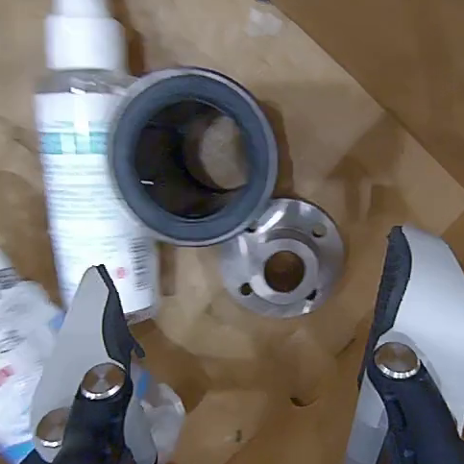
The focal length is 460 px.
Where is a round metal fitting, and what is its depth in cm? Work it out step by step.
Location: (286, 261)
Edges: (237, 302), (333, 222)
Apparent size = √((333 - 237)² + (302 - 222)²) = 125 px
Real size ≈ 5.6 cm
Distance = focal length × real size / apparent size = 460 × 5.6 / 125 = 20.6 cm
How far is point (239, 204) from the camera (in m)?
0.167
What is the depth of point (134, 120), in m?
0.156
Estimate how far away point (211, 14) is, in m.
0.183
